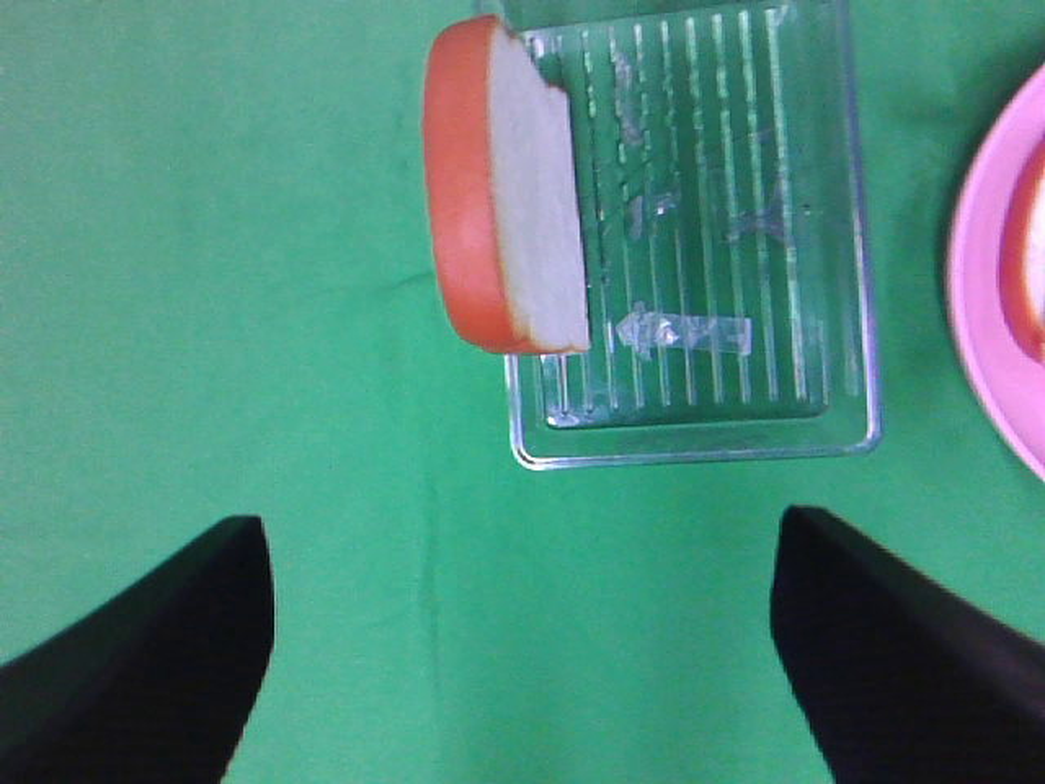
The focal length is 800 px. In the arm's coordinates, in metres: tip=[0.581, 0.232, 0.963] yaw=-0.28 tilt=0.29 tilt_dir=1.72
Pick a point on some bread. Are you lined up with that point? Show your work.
Bread: at (498, 154)
Going straight down, the gripper lands at: (574, 379)
Offset right in the picture ≈ -0.018 m
Offset up in the picture ≈ 0.076 m
Picture right, in the arm's axes = (cos(yaw), sin(yaw)) = (cos(-0.28), sin(-0.28)) = (0.961, -0.276)
Picture up, in the arm's axes = (-sin(yaw), cos(yaw)) = (0.276, 0.961)
Move = offset right · picture right + offset up · picture up = -0.018 · (0.961, -0.276) + 0.076 · (0.276, 0.961) = (0.004, 0.078) m
New position = tip + move = (0.581, 0.232) + (0.004, 0.078) = (0.585, 0.310) m
Length of the move = √(0.004² + 0.078²) = 0.078 m
Lined up (within 0.02 m)? 0.078 ≥ 0.02, so no
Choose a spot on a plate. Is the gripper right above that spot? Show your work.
Plate: at (1006, 379)
Going straight down, the gripper lands at: (574, 379)
Offset right in the picture ≈ 0.166 m
Offset up in the picture ≈ 0.007 m
Picture right, in the arm's axes = (cos(yaw), sin(yaw)) = (cos(-0.28), sin(-0.28)) = (0.961, -0.276)
Picture up, in the arm's axes = (-sin(yaw), cos(yaw)) = (0.276, 0.961)
Move = offset right · picture right + offset up · picture up = 0.166 · (0.961, -0.276) + 0.007 · (0.276, 0.961) = (0.161, -0.039) m
New position = tip + move = (0.581, 0.232) + (0.161, -0.039) = (0.742, 0.193) m
Length of the move = √(0.161² + (-0.039)²) = 0.166 m
Lined up (within 0.02 m)? 0.166 ≥ 0.02, so no
